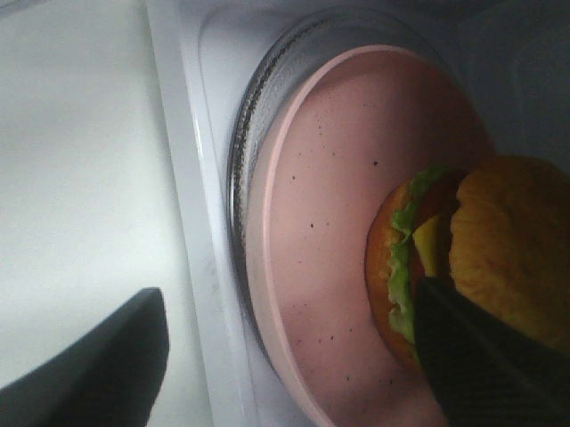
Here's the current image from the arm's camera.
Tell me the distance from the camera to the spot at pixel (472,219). 19.8 cm
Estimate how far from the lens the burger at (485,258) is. 19.0 cm
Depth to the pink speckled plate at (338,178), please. 23.5 cm
